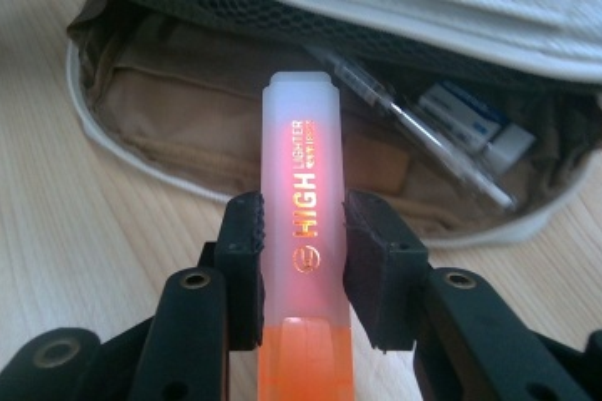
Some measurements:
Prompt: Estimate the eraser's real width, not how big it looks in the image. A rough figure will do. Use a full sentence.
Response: The real width of the eraser is roughly 1 centimetre.

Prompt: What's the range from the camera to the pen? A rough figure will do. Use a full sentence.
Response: In this image, the depth of the pen is roughly 14 centimetres.

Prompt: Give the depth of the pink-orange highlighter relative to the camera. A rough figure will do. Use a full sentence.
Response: The camera sees the pink-orange highlighter at a depth of 9 centimetres.

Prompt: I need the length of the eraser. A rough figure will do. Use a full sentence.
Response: The physical length of the eraser comes to roughly 2 centimetres.

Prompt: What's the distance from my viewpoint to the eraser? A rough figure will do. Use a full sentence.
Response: The eraser lies at roughly 14 centimetres from the camera.

